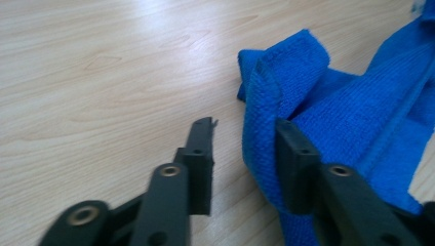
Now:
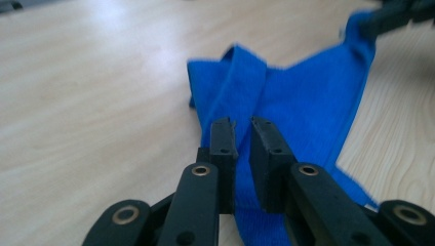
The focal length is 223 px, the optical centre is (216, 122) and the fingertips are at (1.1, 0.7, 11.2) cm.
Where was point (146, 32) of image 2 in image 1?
[196, 12]
